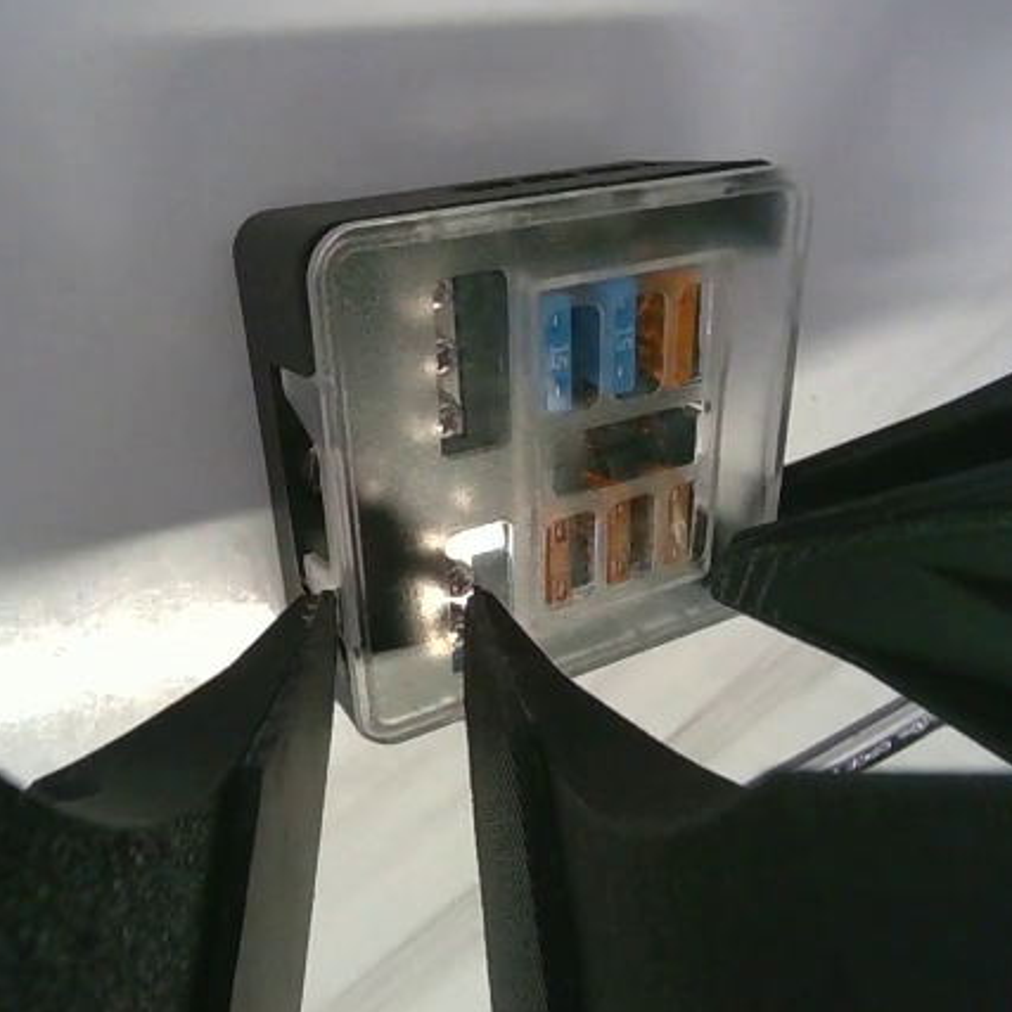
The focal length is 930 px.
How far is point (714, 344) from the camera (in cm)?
15.6
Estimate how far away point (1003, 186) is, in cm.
22.7
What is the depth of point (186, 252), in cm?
14.8
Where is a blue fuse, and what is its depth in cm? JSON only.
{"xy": [558, 302], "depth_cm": 14.0}
